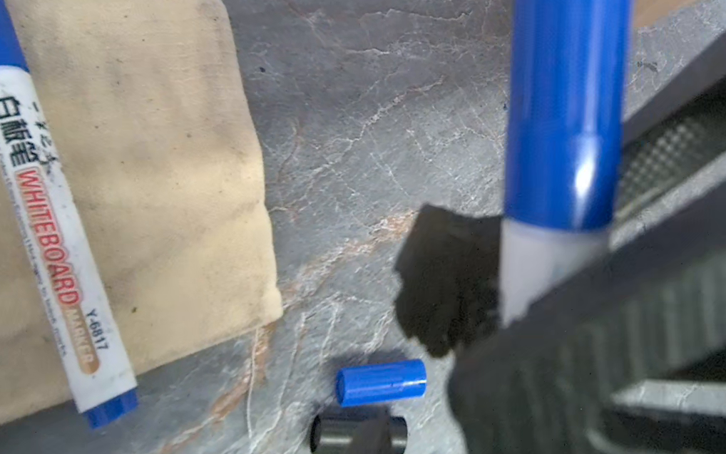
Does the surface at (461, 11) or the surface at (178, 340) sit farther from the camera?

the surface at (461, 11)

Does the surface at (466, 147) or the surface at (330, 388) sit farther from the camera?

the surface at (466, 147)

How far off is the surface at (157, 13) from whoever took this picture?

approximately 195 mm

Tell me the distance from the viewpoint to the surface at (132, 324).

approximately 177 mm

